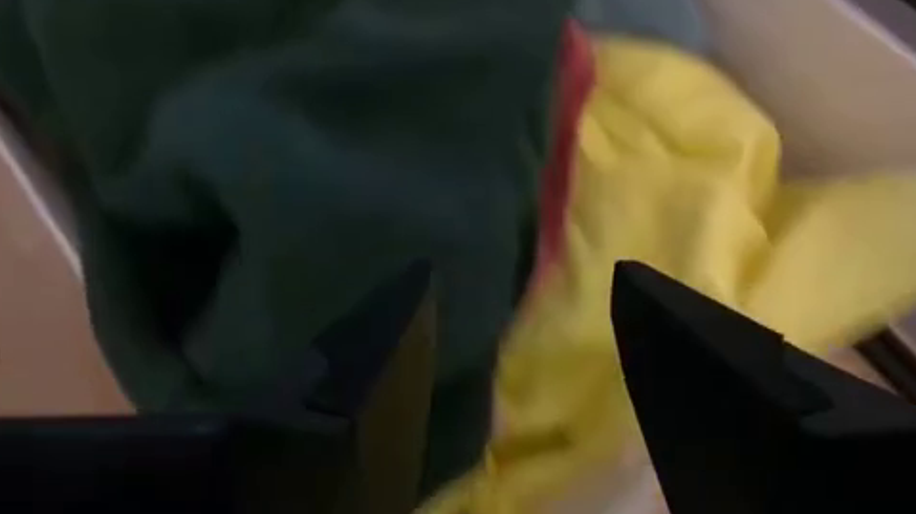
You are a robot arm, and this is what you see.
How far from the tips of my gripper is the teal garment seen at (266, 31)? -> 19.8 centimeters.
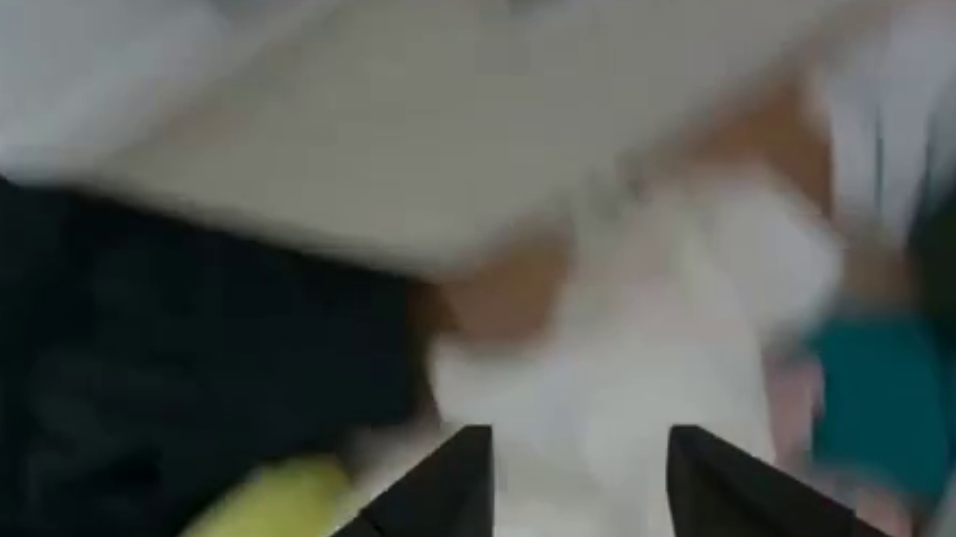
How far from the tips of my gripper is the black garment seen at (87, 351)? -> 23.8 centimeters.
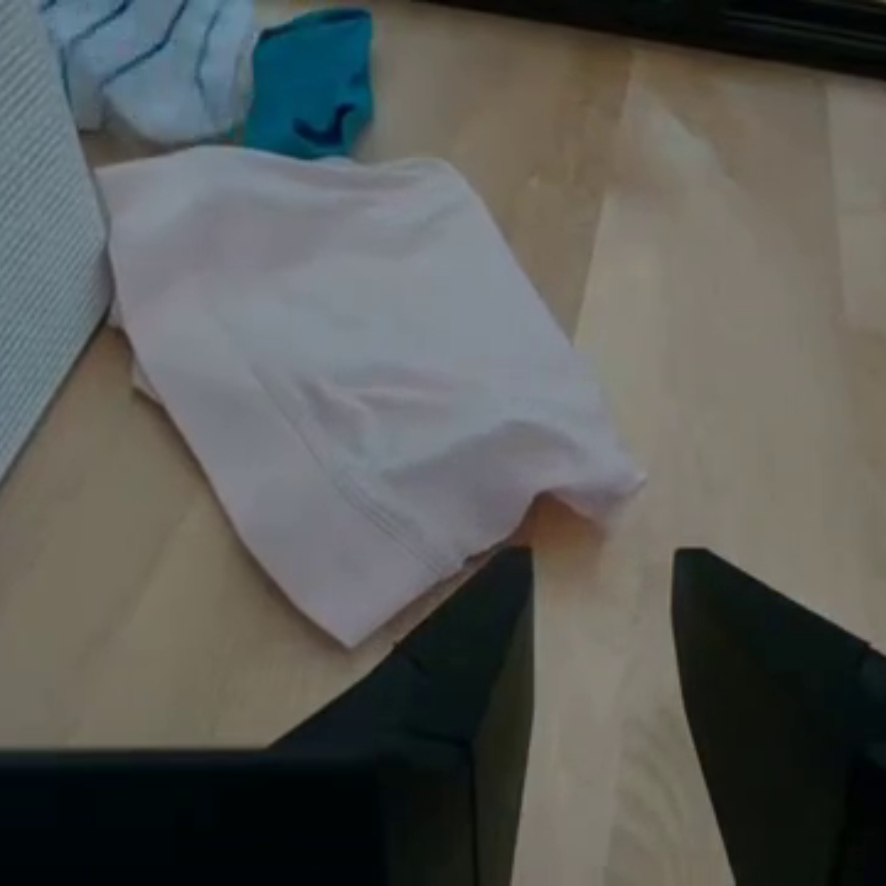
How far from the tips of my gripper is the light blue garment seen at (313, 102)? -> 41.6 centimeters.
